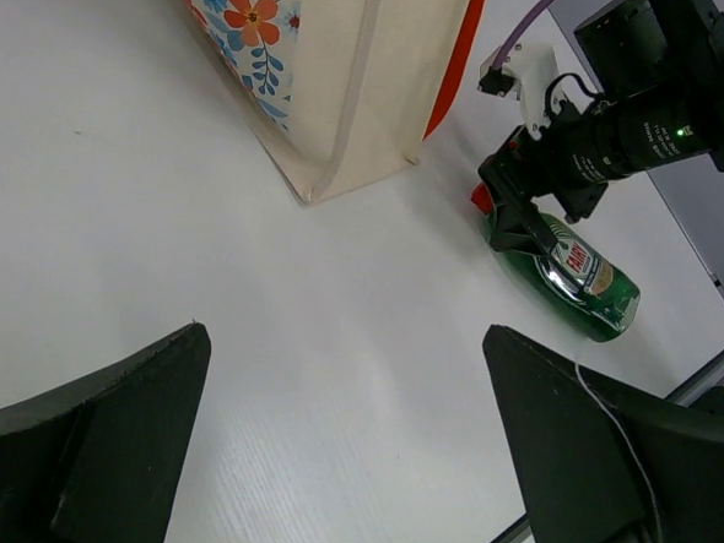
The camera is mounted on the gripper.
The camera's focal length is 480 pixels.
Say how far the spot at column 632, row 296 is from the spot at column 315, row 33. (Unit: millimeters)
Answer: 391
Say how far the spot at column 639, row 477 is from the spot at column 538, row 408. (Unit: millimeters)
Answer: 39
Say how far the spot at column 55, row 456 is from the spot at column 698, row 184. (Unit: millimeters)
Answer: 859
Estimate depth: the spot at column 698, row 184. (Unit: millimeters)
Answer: 713
